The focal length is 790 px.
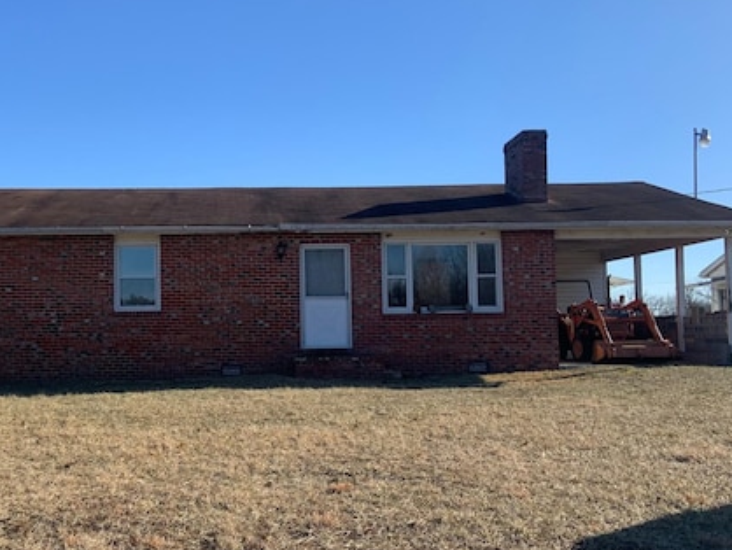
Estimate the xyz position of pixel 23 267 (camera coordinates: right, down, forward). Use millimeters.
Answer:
(-5733, -134, 12816)

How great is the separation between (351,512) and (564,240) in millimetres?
12313

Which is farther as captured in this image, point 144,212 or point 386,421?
point 144,212

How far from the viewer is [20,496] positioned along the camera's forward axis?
5.22 meters

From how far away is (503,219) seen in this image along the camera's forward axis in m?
14.2

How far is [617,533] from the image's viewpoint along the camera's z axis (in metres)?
4.78

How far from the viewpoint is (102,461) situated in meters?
6.34

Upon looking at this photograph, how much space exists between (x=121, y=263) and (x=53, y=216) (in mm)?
1601

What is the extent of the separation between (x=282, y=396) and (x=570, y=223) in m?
6.47

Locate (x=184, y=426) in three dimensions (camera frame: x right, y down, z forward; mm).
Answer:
(-1877, 1572, 8037)

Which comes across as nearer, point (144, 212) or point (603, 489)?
point (603, 489)

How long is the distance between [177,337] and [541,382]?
5.96 meters

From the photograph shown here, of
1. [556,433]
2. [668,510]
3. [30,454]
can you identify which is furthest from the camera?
[556,433]

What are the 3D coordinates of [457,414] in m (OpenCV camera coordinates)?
(1.03, 1.58, 9.09)

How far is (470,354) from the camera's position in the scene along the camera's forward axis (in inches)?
553

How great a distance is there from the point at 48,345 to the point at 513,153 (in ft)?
32.2

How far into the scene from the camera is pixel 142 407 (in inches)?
369

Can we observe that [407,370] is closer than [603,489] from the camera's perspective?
No

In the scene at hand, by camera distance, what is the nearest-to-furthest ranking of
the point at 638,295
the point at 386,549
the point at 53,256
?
the point at 386,549 < the point at 53,256 < the point at 638,295

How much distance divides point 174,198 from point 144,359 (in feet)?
13.0

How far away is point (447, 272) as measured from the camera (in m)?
14.3

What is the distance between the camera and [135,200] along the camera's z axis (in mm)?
15406

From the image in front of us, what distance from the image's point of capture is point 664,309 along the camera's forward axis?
43.6m
